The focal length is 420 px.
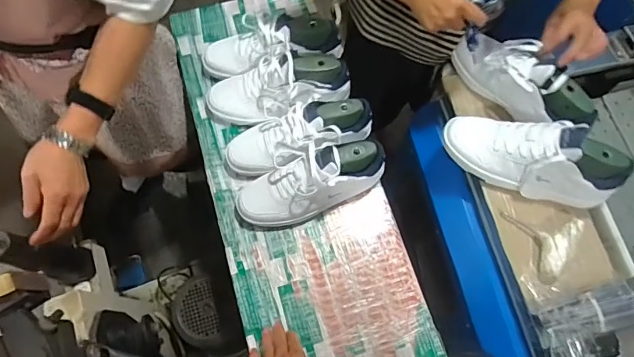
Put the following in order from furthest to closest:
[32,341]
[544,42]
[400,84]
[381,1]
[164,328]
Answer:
[400,84] > [164,328] > [381,1] > [544,42] > [32,341]

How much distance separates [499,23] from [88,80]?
128.3cm

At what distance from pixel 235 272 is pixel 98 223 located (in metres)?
0.848

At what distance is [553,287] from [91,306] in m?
0.780

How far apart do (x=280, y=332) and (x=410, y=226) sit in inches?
27.15

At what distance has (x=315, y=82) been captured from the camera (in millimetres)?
783

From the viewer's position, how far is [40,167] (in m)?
0.568

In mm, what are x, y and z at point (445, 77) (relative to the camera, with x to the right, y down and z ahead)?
(243, -191, 811)

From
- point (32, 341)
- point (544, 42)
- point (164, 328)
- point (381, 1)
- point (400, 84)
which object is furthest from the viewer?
point (400, 84)

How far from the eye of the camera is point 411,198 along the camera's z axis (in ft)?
4.090

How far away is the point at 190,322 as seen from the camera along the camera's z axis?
0.932 meters

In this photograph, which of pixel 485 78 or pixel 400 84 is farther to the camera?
pixel 400 84

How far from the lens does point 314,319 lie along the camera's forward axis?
725 millimetres

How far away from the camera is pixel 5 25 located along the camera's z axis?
1.851 ft

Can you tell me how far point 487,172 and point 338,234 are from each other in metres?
0.279

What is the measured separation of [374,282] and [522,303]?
9.41 inches

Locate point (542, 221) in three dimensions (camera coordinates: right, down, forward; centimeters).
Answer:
(38.0, 7.3, 71.8)

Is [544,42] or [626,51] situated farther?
[626,51]

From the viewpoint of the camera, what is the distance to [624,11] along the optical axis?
0.946 m

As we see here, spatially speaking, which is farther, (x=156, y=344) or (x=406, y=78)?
(x=406, y=78)

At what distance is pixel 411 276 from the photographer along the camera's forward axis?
75.8 centimetres

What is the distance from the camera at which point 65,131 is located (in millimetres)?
582

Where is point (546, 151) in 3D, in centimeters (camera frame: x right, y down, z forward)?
(35.0, -4.1, 65.0)
